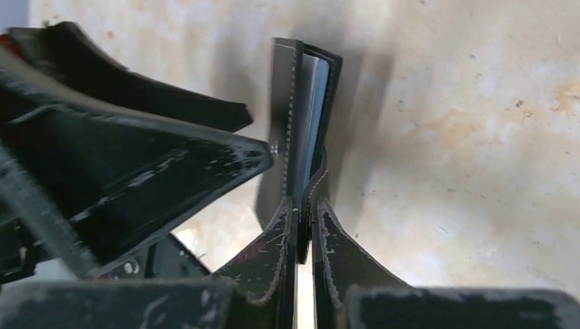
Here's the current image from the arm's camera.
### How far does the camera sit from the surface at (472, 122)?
16.9 cm

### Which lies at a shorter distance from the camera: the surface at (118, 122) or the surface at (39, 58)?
The surface at (118, 122)

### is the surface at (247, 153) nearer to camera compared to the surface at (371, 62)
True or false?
True

